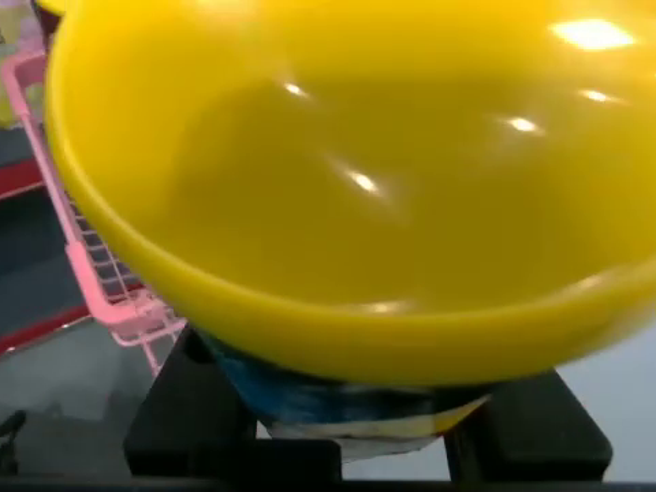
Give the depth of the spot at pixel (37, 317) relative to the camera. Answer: Roughly 34.6 inches.
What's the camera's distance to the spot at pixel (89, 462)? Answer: Roughly 35.4 inches.
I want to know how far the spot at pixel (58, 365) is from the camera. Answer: Roughly 37.1 inches.
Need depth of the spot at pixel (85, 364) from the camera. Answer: Roughly 37.8 inches.
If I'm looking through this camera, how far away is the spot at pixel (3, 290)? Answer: Roughly 34.6 inches.
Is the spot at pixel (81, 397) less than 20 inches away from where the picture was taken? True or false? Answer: False.
